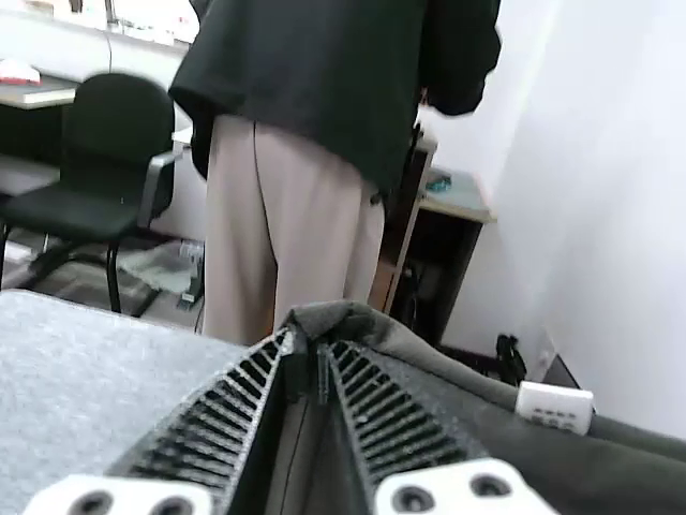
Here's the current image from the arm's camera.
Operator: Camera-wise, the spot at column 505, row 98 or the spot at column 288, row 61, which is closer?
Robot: Of the spot at column 505, row 98 and the spot at column 288, row 61, the shallower in depth is the spot at column 288, row 61.
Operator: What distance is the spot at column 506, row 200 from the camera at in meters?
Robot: Measured from the camera, the spot at column 506, row 200 is 1.53 metres away.
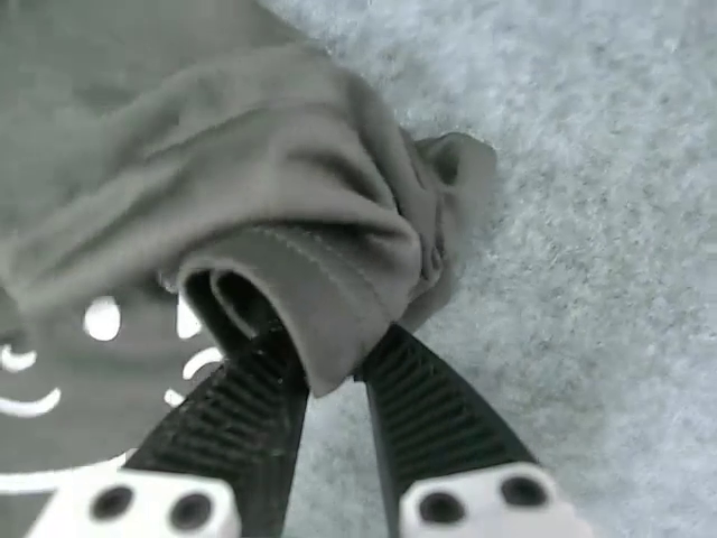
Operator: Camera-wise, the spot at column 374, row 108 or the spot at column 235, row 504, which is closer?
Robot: Of the spot at column 374, row 108 and the spot at column 235, row 504, the shallower in depth is the spot at column 235, row 504.
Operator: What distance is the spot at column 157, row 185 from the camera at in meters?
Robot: Measured from the camera, the spot at column 157, row 185 is 0.13 metres away.
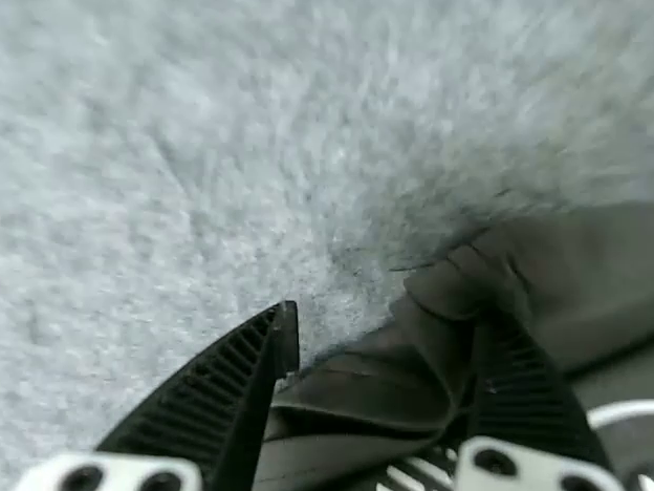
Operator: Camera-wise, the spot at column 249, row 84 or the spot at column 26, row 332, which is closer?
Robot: Of the spot at column 249, row 84 and the spot at column 26, row 332, the shallower in depth is the spot at column 249, row 84.
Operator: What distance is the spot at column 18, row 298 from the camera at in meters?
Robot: Measured from the camera, the spot at column 18, row 298 is 0.15 metres away.
